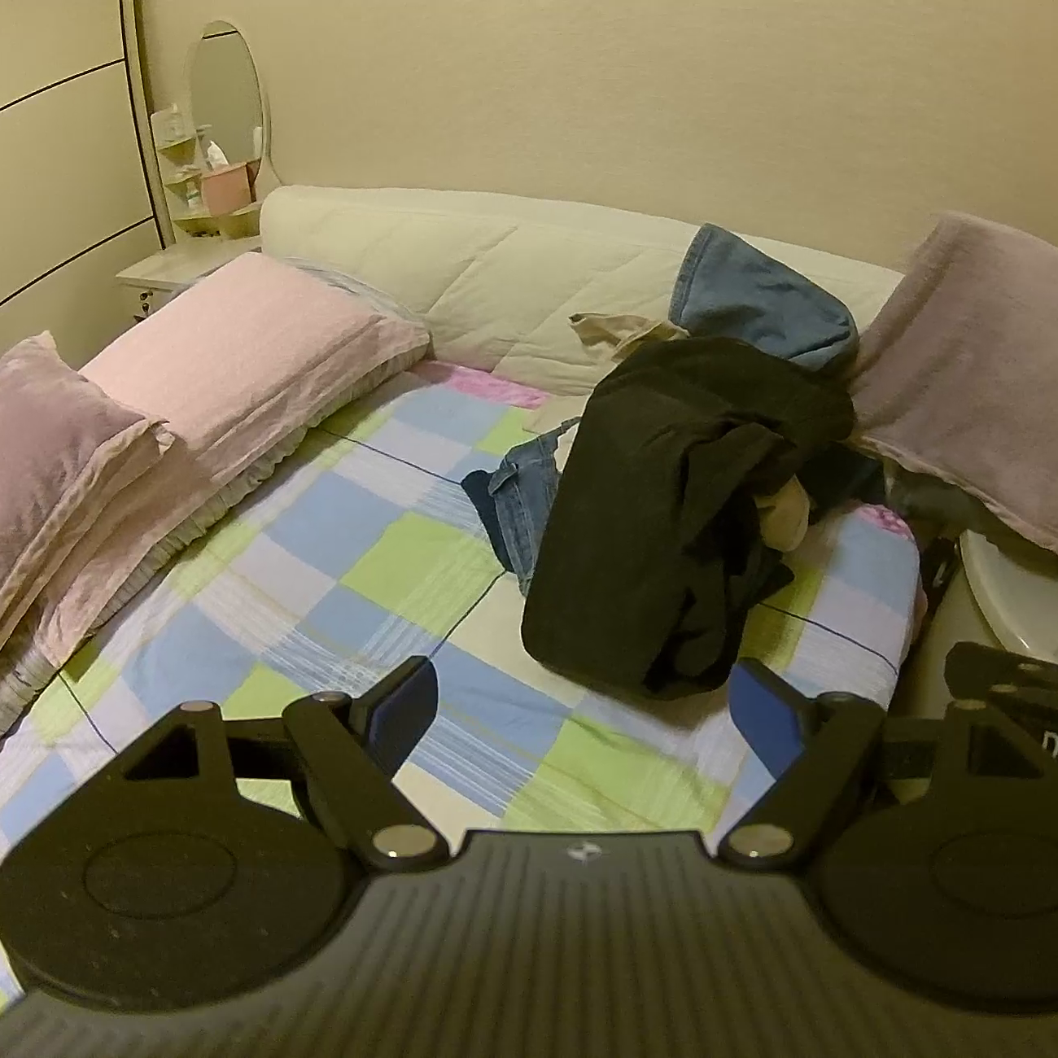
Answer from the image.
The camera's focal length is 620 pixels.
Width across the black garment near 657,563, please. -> 24.6 cm
